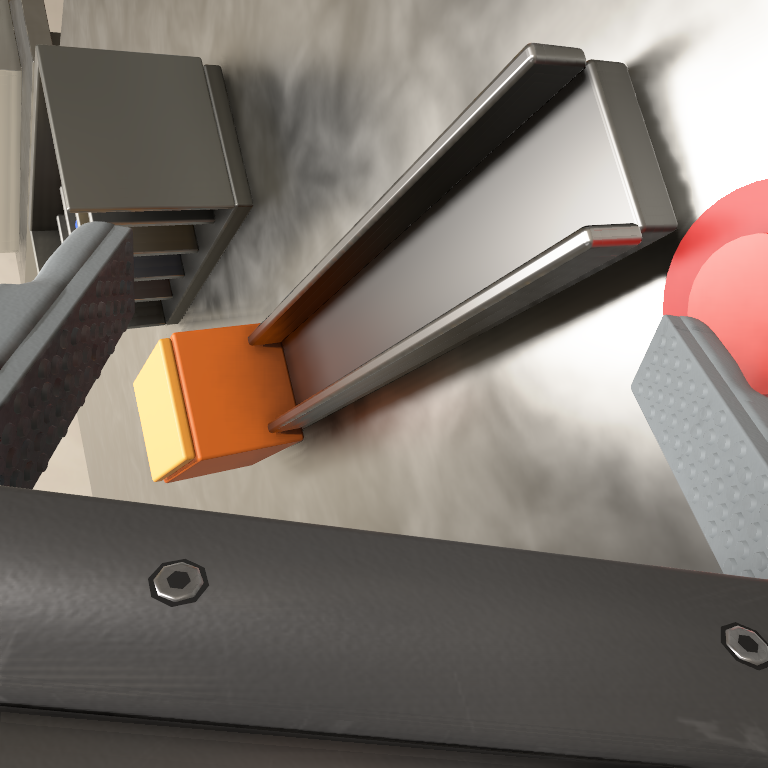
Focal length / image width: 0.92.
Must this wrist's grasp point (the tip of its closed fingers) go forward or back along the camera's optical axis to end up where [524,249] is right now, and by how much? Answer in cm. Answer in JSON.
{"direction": "forward", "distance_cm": 6.8}

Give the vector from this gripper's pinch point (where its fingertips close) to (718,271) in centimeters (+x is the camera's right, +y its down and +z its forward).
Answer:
(7.5, -1.1, 1.4)

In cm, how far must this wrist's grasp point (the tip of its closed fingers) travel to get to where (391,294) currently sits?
14.2

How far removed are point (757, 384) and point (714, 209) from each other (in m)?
0.04

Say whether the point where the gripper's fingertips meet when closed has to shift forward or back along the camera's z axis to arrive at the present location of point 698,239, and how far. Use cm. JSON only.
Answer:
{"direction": "forward", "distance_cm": 2.4}

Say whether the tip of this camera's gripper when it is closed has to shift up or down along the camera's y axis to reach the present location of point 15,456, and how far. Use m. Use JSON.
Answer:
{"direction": "down", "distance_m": 0.025}

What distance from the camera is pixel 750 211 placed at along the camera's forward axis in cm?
16.3

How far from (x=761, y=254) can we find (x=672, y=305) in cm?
3.1

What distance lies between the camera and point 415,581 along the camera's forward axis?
0.207ft

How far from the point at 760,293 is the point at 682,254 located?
0.03m

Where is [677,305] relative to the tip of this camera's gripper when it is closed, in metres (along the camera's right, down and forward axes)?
(0.072, -0.005, 0.032)

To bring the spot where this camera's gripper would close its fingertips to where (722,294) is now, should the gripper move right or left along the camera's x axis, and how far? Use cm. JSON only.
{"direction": "right", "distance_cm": 7.6}

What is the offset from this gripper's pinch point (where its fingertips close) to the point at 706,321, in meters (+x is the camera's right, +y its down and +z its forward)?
(0.074, 0.000, 0.018)

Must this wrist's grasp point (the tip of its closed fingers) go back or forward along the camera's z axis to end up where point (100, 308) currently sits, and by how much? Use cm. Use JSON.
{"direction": "back", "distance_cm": 2.6}

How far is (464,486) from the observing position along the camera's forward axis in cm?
29.4

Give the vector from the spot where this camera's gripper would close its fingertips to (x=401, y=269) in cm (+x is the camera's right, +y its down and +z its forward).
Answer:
(0.4, -3.0, 13.1)

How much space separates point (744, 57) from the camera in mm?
167

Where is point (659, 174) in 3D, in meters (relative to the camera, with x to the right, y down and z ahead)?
(0.073, -0.056, 0.189)

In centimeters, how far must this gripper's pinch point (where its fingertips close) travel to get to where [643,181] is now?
8.2

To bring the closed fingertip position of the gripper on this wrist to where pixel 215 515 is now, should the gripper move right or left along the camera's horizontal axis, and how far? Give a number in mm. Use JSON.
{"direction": "left", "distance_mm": 19}
